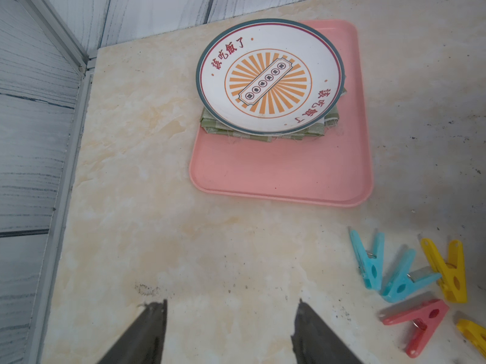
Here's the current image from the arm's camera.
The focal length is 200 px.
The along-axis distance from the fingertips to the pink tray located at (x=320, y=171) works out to 7 in.
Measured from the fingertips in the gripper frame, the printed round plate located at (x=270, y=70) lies 3 in right, 4 in up and 11 in forward.
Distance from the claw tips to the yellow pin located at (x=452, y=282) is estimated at 9 in.
